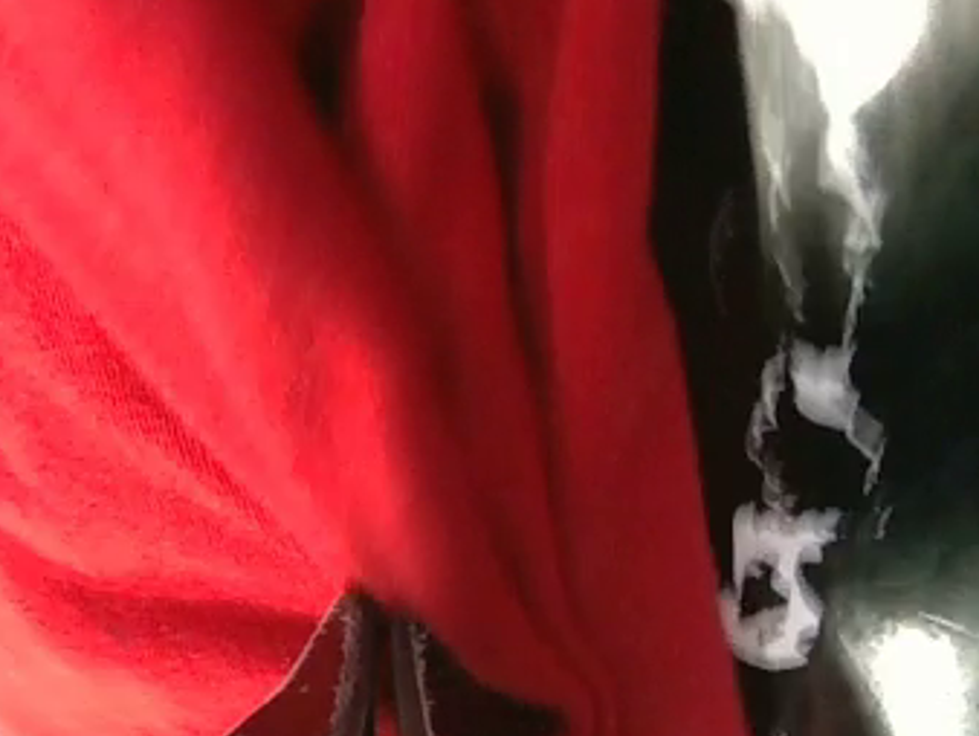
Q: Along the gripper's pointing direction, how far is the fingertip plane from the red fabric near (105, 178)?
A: Roughly 0.9 in ahead of the tips.
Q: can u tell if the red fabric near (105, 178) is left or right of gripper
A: Left, I think.
